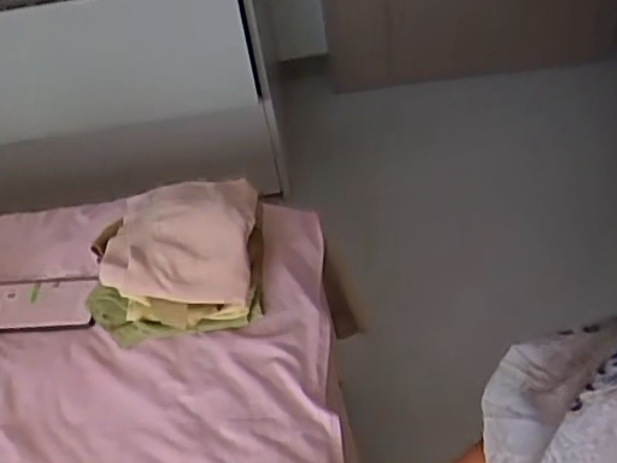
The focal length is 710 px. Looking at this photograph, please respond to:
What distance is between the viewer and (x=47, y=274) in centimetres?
88.5

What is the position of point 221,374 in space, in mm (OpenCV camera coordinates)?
(-90, 147, 731)

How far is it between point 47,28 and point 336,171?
30.88 inches

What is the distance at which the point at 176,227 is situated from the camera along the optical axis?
774 millimetres

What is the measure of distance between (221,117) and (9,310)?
75.4 centimetres

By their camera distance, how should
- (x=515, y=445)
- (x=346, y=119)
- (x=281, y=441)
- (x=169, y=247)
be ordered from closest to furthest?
(x=515, y=445) < (x=281, y=441) < (x=169, y=247) < (x=346, y=119)

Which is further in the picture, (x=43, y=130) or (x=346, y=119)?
(x=346, y=119)

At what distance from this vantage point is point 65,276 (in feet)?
2.885

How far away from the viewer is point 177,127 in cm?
149.7

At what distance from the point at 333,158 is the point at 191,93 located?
45.1 cm

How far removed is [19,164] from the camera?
5.120 feet

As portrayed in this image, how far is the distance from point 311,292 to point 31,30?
0.848 m

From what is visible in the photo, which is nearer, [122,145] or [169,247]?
[169,247]

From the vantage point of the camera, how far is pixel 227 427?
2.248 feet

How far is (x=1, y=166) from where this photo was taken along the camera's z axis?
1.555 meters

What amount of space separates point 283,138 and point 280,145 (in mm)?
19

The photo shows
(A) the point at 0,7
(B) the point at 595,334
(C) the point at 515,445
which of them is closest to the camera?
(C) the point at 515,445

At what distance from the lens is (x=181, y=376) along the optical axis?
2.416 feet

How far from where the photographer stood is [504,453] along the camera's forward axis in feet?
1.519

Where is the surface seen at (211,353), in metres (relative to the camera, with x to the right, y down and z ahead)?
(-0.103, 0.129, 0.748)

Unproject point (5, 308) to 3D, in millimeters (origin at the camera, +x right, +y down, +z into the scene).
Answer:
(-364, 92, 847)

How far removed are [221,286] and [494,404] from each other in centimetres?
35.7
